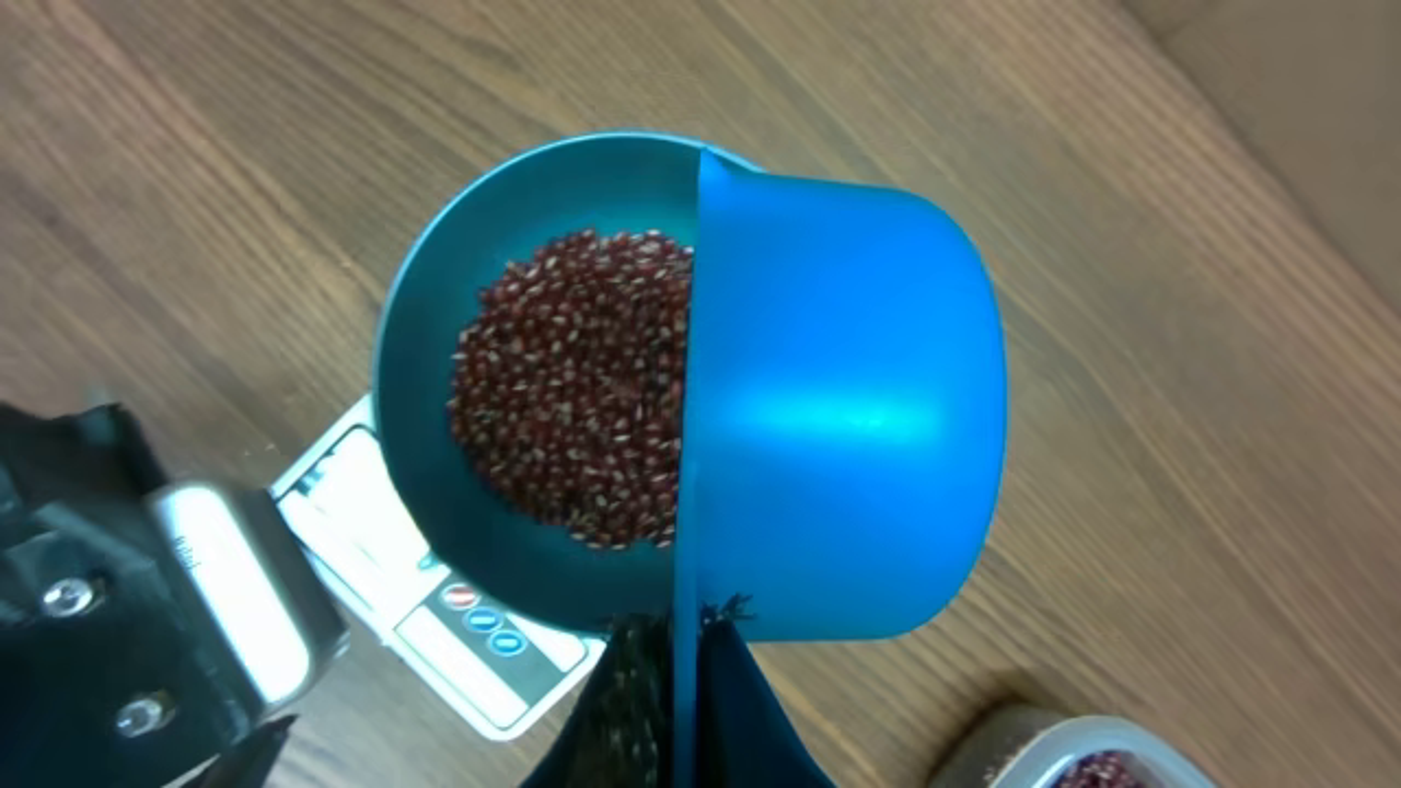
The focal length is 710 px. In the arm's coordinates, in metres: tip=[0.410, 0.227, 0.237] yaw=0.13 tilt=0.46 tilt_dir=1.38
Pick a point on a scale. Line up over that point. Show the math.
Scale: at (498, 664)
Where the gripper would land: (624, 482)
Offset right in the image ≈ -0.053 m
Offset up in the image ≈ -0.083 m
Image right, in the arm's axes = (cos(yaw), sin(yaw)) = (cos(0.13), sin(0.13)) = (0.992, 0.130)
Image up, in the arm's axes = (-sin(yaw), cos(yaw)) = (-0.130, 0.992)
Move = offset right × image right + offset up × image up = -0.053 × (0.992, 0.130) + (-0.083) × (-0.130, 0.992) = (-0.042, -0.089) m
New position = tip + move = (0.410, 0.227) + (-0.042, -0.089) = (0.368, 0.138) m
Distance to move = √((-0.042)² + (-0.089)²) = 0.098 m
Lined up to begin with (within 0.02 m)? 0.098 ≥ 0.02, so no
